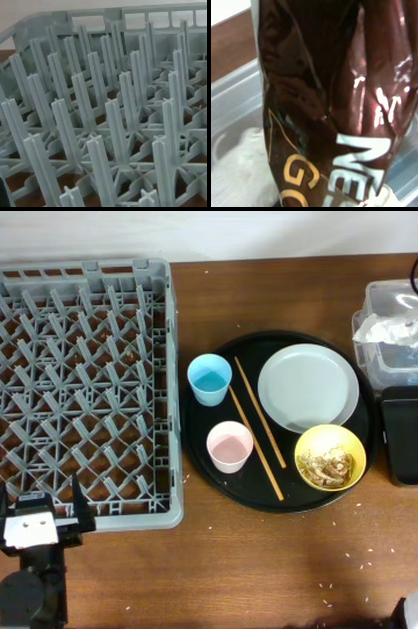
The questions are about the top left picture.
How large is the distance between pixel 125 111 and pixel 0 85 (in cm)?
19.8

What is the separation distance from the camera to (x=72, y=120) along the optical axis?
442mm

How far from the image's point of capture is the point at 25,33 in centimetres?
57.0

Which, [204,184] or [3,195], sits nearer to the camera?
[3,195]

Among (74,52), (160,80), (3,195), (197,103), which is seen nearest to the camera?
(3,195)

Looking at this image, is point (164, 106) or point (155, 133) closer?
point (164, 106)

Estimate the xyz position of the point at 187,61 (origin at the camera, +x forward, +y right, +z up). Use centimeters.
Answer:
(51.7, 13.9, 6.9)

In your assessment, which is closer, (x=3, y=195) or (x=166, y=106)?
(x=3, y=195)

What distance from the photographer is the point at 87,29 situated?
1.980 feet

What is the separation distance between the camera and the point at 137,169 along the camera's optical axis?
344mm

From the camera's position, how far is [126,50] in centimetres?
58.3

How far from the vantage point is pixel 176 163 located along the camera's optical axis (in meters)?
0.332

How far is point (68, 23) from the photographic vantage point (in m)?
0.586

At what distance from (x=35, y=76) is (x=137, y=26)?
0.239 metres

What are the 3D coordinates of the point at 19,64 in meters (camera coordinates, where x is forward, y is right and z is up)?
(0.527, -0.126, 0.062)

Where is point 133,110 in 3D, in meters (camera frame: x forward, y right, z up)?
(0.399, 0.038, -0.008)

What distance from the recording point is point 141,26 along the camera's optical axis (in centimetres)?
59.3

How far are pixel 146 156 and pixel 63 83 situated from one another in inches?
7.48

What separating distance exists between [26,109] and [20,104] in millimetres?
27

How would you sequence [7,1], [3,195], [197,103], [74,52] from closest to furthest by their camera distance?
1. [3,195]
2. [197,103]
3. [74,52]
4. [7,1]

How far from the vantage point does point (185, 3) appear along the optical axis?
529 mm

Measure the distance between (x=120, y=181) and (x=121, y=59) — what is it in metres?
0.276

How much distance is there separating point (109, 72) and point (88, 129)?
0.443 ft
